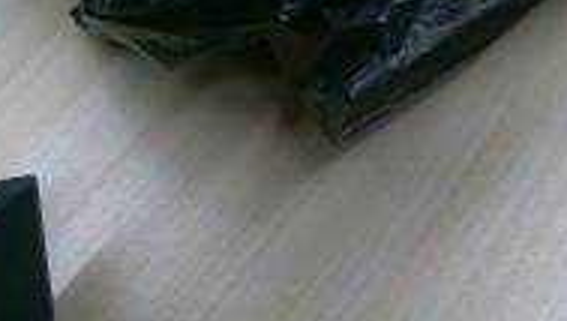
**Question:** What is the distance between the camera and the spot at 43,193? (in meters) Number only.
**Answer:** 0.109

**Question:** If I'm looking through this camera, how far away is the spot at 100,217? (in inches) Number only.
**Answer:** 4.2

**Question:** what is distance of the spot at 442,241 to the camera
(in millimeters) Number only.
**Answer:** 104

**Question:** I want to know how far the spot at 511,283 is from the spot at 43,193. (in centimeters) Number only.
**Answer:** 7.7

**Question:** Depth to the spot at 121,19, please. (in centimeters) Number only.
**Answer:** 7.4

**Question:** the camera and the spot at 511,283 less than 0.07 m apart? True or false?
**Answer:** False.

